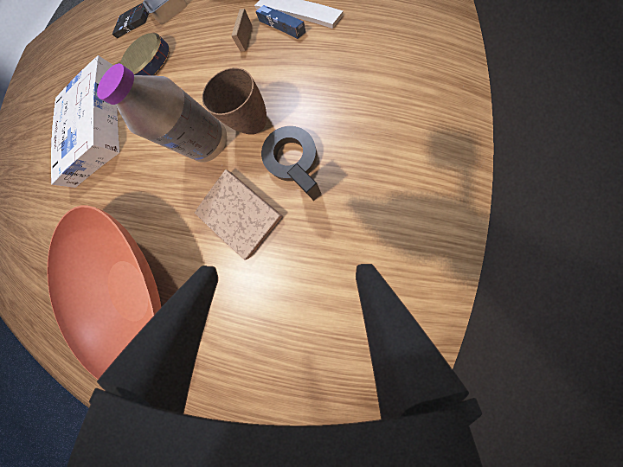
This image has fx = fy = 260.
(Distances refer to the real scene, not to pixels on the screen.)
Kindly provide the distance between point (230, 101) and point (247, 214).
Roughly 130 millimeters.
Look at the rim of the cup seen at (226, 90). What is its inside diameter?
Roughly 50 millimeters.
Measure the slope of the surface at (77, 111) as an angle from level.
Roughly 0 deg.
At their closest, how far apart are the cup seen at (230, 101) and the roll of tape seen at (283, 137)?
Roughly 15 millimeters.
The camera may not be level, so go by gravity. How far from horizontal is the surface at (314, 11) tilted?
Roughly 0 deg.
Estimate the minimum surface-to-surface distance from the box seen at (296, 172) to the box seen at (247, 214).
Roughly 36 millimeters.
